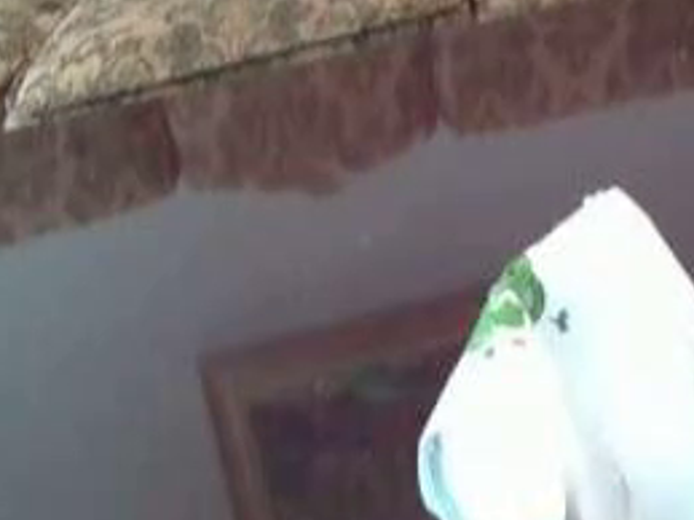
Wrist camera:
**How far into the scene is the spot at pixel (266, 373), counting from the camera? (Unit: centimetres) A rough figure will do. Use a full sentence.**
The depth of the spot at pixel (266, 373) is 40cm.

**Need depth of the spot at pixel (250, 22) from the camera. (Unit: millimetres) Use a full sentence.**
Seen from the camera, the spot at pixel (250, 22) lies at a depth of 1084mm.

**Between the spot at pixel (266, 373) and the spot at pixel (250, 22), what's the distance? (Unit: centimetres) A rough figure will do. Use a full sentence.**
The straight-line distance between the spot at pixel (266, 373) and the spot at pixel (250, 22) is 73cm.

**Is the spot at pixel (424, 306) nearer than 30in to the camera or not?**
Yep.

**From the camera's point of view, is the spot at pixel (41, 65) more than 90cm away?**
Yep.

